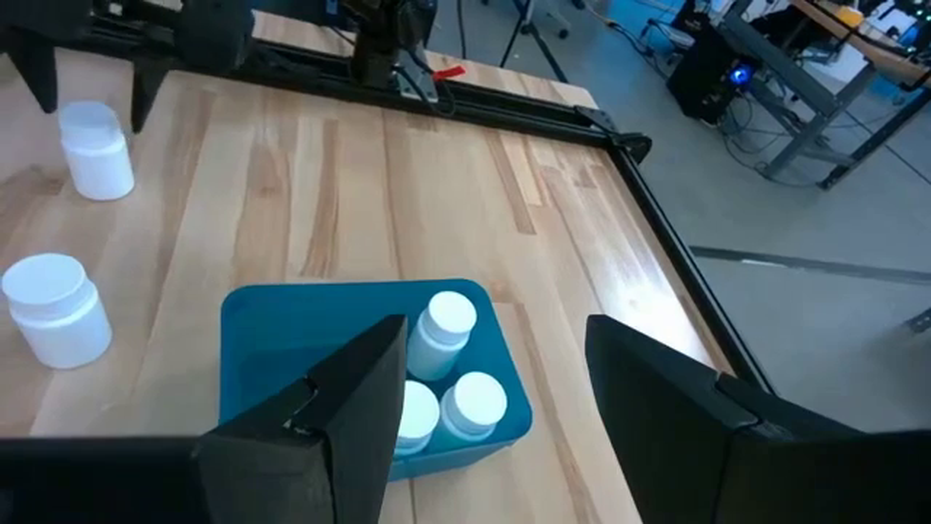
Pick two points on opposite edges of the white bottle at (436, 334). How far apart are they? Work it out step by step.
Physical span ~ 3.7 cm
Opposite edges: (417, 325), (462, 347)
Span in the image = sqrt((462 - 417)**2 + (347 - 325)**2) = 50 px
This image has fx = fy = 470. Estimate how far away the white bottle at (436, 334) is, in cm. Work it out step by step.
Distance from the camera = focal length * physical span / span in the image = 470 * 3.7 / 50 = 34.8 cm
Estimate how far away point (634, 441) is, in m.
0.09
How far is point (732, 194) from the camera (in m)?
2.78
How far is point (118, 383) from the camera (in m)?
0.30
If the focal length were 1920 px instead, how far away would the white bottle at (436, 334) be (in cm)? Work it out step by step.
Distance from the camera = focal length * physical span / span in the image = 1920 * 3.7 / 50 = 142.1 cm
